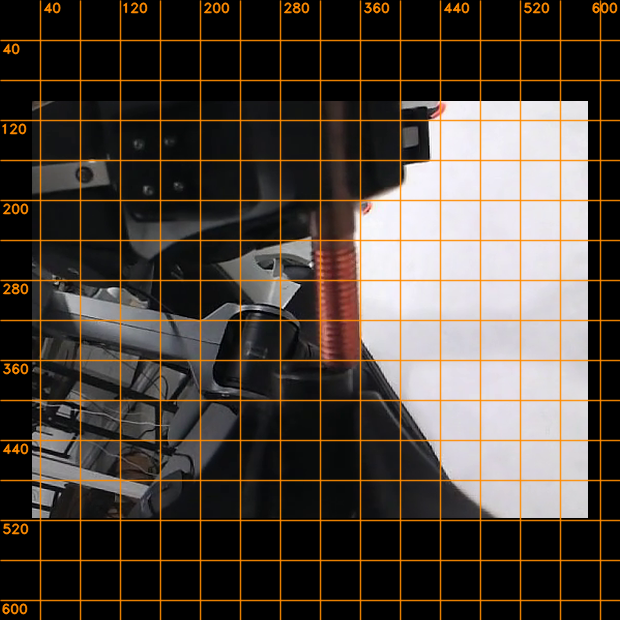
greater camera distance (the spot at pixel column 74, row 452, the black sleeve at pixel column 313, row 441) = spot at pixel column 74, row 452
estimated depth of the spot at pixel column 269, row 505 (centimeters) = 10.5
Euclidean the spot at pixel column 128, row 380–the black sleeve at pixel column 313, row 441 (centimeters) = 329.5
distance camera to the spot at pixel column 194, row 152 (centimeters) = 12.8
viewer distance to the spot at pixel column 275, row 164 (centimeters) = 11.1
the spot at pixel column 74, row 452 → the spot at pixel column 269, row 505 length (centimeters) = 390.4
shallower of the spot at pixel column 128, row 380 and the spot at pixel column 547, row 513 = spot at pixel column 547, row 513
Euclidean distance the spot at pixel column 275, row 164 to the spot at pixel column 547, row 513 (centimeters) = 34.9
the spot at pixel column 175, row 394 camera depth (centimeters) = 293.0
